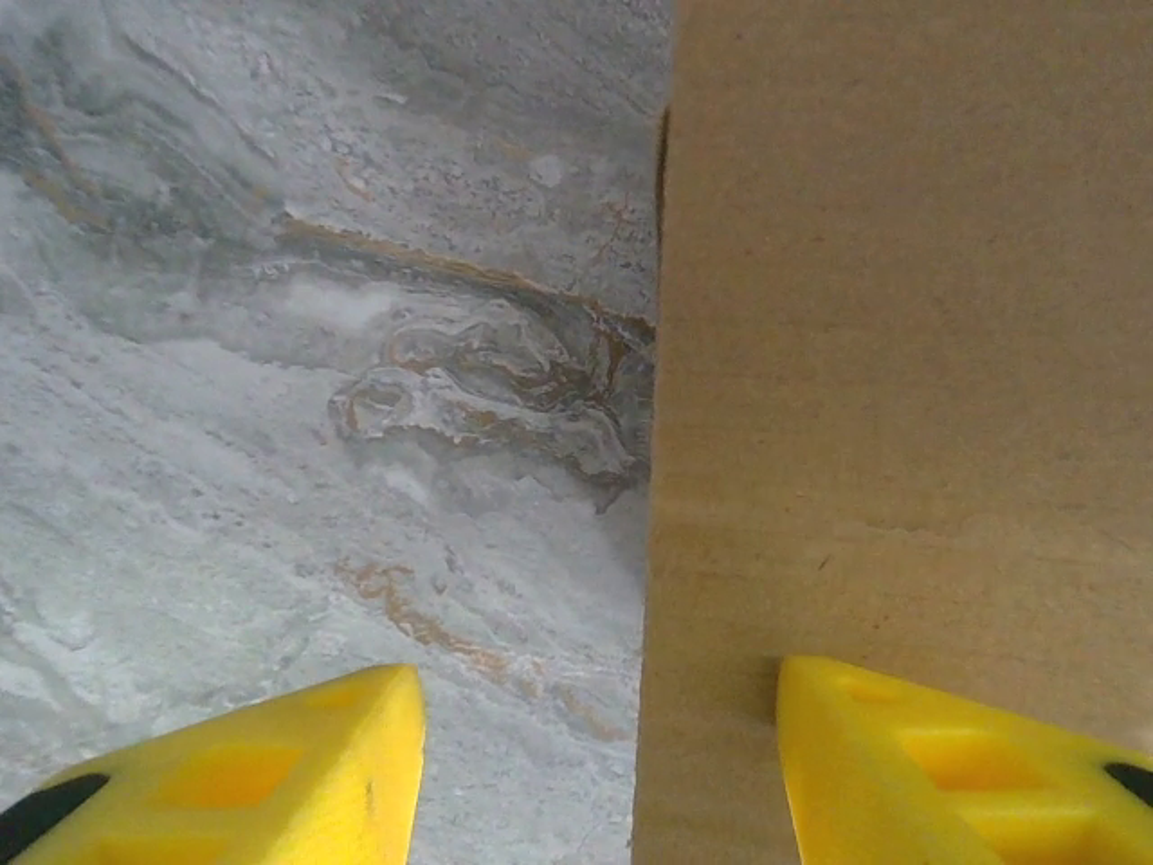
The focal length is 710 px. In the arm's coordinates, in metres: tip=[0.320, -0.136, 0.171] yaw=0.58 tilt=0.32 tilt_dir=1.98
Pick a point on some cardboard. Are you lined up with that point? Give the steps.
Cardboard: pixel (903, 440)
Where the gripper would land: (571, 474)
Error right in the image: about 0.037 m
Error up in the image: about 0.034 m
Image right, in the arm's axes = (cos(yaw), sin(yaw)) = (cos(0.58), sin(0.58)) = (0.836, 0.548)
Image up, in the arm's axes = (-sin(yaw), cos(yaw)) = (-0.548, 0.836)
Move = error right * image right + error up * image up = 0.037 * (0.836, 0.548) + 0.034 * (-0.548, 0.836) = (0.012, 0.049) m
Goal = tip + move = (0.320, -0.136) + (0.012, 0.049) = (0.332, -0.087) m
Length of the move = sqrt(0.012^2 + 0.049^2) = 0.050 m
Lined up (within 0.02 m)? 0.050 >= 0.02, so no
